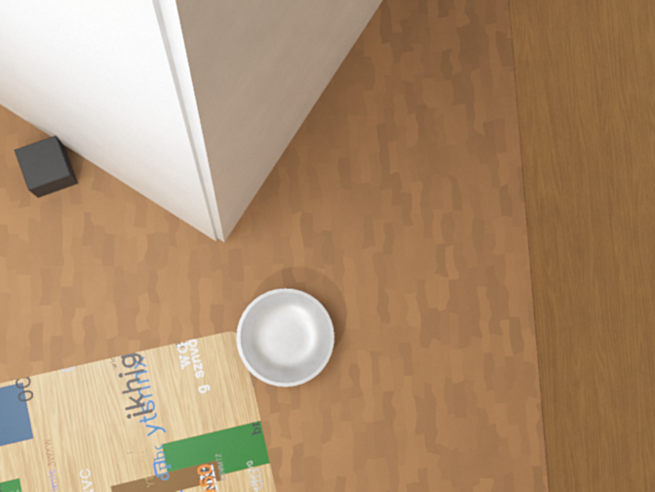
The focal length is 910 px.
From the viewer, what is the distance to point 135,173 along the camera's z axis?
76.5 centimetres

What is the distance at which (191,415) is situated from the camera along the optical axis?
2.829 ft

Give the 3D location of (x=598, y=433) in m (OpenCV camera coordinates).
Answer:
(0.461, 0.319, 1.547)

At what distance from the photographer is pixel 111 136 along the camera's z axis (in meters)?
0.652

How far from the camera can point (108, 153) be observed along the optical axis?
75.2 cm

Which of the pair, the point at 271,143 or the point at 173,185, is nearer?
the point at 173,185

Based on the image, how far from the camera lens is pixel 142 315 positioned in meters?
0.871

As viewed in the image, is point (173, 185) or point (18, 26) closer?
point (18, 26)

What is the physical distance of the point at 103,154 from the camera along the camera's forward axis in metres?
0.777

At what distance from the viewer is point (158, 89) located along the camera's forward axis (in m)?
0.427

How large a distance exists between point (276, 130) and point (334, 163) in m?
0.160

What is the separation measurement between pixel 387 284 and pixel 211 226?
19.5 centimetres

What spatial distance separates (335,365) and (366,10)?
1.115 feet

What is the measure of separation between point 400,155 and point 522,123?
75.8 centimetres

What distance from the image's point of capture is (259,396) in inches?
34.26

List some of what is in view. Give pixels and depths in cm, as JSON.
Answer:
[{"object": "cube", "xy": [46, 166], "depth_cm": 84.2}, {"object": "bowl", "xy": [285, 337], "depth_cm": 87.6}]

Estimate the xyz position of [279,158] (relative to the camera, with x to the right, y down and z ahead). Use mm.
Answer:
(-48, -87, 903)

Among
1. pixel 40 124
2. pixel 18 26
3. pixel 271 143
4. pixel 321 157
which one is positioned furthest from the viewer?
pixel 321 157
